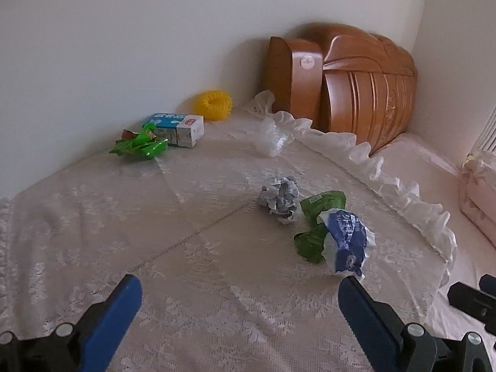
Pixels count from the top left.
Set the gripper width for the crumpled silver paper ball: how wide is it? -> Around 2.0 inches.
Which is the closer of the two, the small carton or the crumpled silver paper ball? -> The crumpled silver paper ball.
